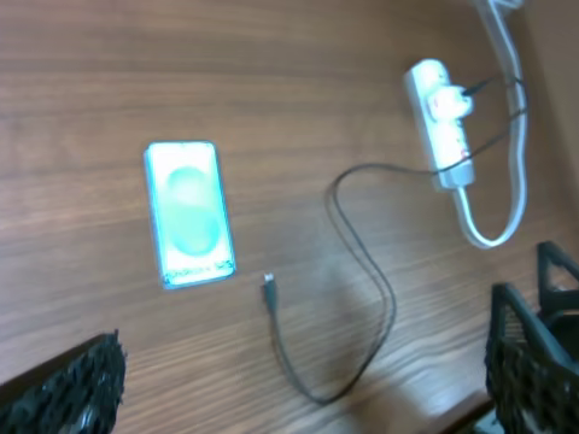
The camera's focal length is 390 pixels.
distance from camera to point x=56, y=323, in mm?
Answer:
342
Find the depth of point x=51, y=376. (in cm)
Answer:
7.3
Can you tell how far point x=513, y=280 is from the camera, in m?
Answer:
0.640
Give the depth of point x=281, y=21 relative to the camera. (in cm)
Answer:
52.1
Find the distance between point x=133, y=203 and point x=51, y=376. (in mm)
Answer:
337
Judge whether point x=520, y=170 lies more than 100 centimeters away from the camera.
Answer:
No.
